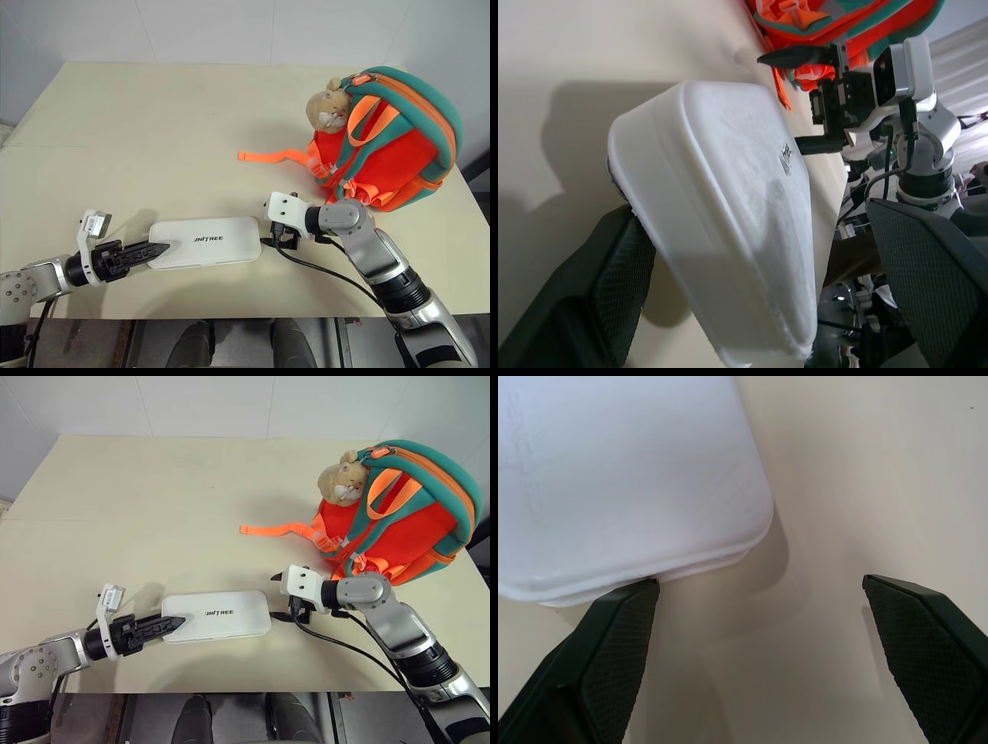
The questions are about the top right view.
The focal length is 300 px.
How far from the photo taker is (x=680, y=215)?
0.238 ft

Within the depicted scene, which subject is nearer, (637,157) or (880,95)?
(637,157)

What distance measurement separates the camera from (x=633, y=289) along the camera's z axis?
0.249 ft

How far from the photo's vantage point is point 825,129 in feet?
0.963

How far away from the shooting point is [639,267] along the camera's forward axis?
79mm

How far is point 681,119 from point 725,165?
0.60 inches

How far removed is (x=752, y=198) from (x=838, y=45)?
261 millimetres

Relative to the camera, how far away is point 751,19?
35.2 cm

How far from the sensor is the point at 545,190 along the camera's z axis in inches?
3.31

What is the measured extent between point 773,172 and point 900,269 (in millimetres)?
50

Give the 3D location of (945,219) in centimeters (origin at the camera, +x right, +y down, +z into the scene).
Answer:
(5.1, 0.9, 7.5)

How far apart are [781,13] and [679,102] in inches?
14.06

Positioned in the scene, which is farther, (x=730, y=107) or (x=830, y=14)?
(x=830, y=14)

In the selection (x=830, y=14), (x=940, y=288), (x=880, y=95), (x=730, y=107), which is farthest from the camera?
(x=830, y=14)

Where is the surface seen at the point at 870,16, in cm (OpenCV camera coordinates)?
(14.3, -18.9, 33.3)

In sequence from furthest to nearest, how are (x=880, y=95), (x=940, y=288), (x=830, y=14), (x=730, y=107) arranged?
(x=830, y=14) > (x=880, y=95) > (x=730, y=107) > (x=940, y=288)

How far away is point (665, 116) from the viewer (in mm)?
71

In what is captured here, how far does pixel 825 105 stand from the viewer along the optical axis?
28.8cm

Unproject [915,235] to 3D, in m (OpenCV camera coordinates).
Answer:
(0.043, 0.013, 0.075)

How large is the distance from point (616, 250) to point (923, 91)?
0.245 meters

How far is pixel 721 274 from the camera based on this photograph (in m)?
0.075

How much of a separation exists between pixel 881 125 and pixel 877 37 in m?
0.138

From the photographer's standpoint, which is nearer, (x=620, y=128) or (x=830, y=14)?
(x=620, y=128)
